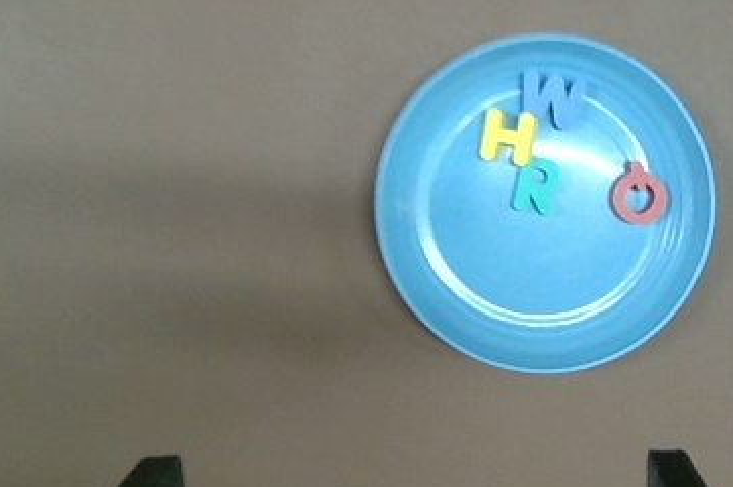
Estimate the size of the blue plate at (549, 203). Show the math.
Real size ≈ 19.8 cm
Edge pixels: (425, 323), (665, 84)
Size in pixels = √((665 - 425)² + (323 - 84)²) = 339 px
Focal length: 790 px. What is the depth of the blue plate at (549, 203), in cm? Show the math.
Distance = focal length × real size / size in pixels = 790 × 19.8 / 339 = 46.1 cm
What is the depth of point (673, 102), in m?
0.459
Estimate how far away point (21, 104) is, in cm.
47.2
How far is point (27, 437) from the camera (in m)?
0.478
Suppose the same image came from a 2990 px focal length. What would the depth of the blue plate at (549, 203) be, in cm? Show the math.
Distance = focal length × real size / size in pixels = 2990 × 19.8 / 339 = 174.6 cm
